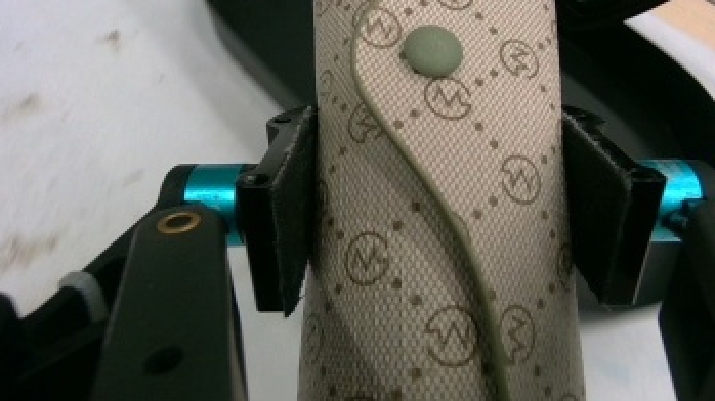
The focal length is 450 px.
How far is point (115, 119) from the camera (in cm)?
20.6
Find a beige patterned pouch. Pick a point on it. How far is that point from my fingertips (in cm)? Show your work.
Where the fingertips would meet: at (429, 189), depth ≈ 11.2 cm
Beige patterned pouch: at (439, 330), depth ≈ 7.8 cm
Forward = object depth − fingertip depth = 7.8 − 11.2 = -3.4 cm
Right of the fingertips ≈ -0.1 cm
Down from the fingertips ≈ 2.3 cm
Distance = √(forward² + right² + down²) = √((-3.4)² + (-0.1)² + 2.3²) = 4.1 cm
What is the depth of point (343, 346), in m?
0.082
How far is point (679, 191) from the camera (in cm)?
8.0
